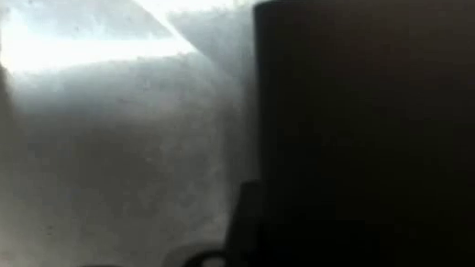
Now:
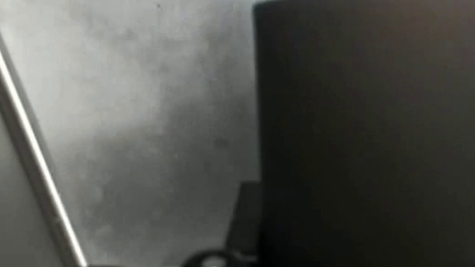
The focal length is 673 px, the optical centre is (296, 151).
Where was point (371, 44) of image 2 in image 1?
moved
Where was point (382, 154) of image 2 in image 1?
moved
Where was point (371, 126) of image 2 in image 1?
moved
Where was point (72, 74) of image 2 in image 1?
out of view
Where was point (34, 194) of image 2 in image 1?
out of view
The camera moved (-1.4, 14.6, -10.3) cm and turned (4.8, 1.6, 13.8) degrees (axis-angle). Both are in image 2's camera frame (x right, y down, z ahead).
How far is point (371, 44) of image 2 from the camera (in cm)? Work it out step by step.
Match in image 1: it moved, so can't triangulate
Estimated depth ≈ 10.3 cm
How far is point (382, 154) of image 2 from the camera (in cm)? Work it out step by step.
Match in image 1: it moved, so can't triangulate
Estimated depth ≈ 10.4 cm
